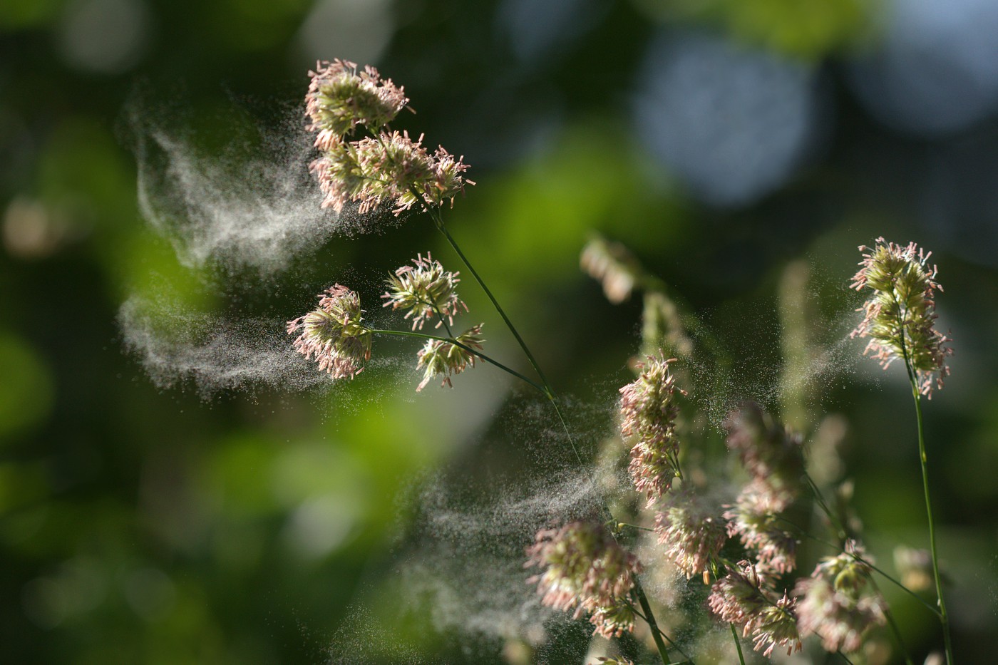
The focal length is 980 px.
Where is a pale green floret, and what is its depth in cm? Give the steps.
Position in the image: (903, 311)
Edge pixels: (880, 238), (929, 395)
Apparent size = sqrt((929 - 880)**2 + (395 - 238)**2) = 164 px
Real size ~ 2.1 cm
Distance = focal length * real size / apparent size = 980 * 2.1 / 164 = 12.5 cm
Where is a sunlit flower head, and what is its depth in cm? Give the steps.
Position in the image: (388, 174)
Edge pixels: (311, 169), (472, 184)
Apparent size = sqrt((472 - 311)**2 + (184 - 169)**2) = 162 px
Real size ~ 2.2 cm
Distance = focal length * real size / apparent size = 980 * 2.2 / 162 = 13.3 cm
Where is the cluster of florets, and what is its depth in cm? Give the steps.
Position in the image: (405, 291)
Edge pixels: (289, 333), (479, 323)
Apparent size = sqrt((479 - 289)**2 + (333 - 323)**2) = 190 px
Real size ~ 2.7 cm
Distance = focal length * real size / apparent size = 980 * 2.7 / 190 = 13.9 cm
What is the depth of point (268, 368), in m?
0.19
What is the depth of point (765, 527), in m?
0.12
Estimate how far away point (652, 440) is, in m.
0.12
